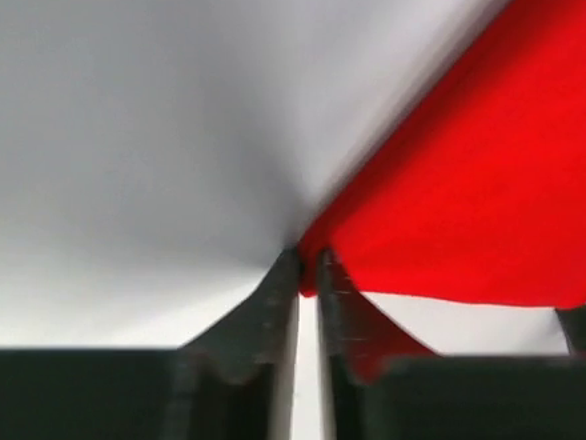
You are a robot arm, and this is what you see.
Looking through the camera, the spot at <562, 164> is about 0.173 meters away.
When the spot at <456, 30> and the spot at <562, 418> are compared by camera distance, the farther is the spot at <456, 30>.
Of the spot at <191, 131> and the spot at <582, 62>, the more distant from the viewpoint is the spot at <582, 62>.
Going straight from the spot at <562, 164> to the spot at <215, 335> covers 0.141 meters.
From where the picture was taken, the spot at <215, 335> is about 0.087 meters away.
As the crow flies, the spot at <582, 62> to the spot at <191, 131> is 0.109 meters.
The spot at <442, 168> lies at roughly 0.147 meters from the camera.
